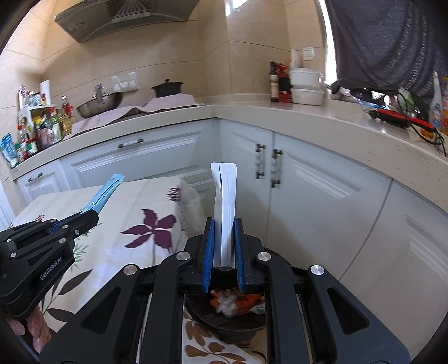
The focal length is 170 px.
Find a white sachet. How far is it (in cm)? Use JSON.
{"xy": [224, 172], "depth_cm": 15.2}
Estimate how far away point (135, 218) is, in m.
0.323
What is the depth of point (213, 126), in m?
0.792
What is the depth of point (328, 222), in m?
0.347
